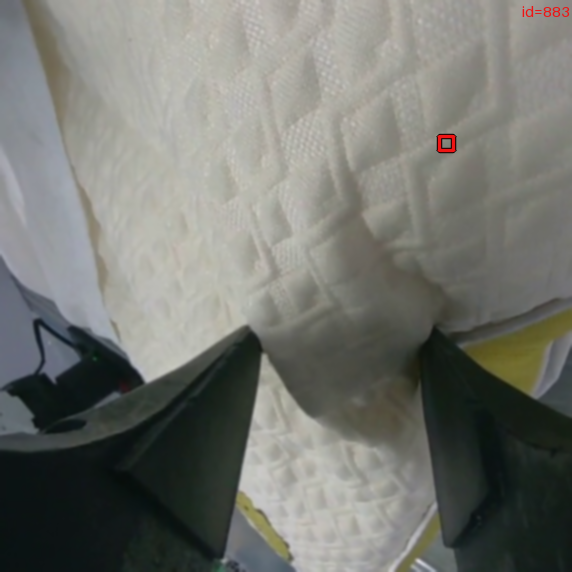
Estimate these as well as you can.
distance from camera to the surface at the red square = 9.6 cm.
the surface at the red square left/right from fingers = 2.3 cm right.
